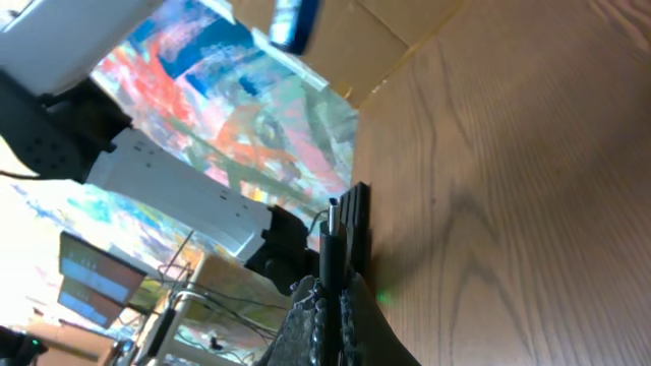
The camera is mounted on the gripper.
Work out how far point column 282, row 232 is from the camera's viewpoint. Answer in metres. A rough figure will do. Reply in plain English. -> Roughly 0.42 metres from the viewpoint.
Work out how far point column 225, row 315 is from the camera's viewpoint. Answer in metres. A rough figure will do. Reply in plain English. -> Roughly 1.88 metres from the viewpoint.
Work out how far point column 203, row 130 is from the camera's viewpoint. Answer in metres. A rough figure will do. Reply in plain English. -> Roughly 1.10 metres from the viewpoint.
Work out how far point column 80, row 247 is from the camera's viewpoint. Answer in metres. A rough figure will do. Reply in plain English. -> Roughly 1.45 metres from the viewpoint.
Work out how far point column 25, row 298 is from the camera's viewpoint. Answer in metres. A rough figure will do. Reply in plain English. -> Roughly 2.71 metres from the viewpoint.
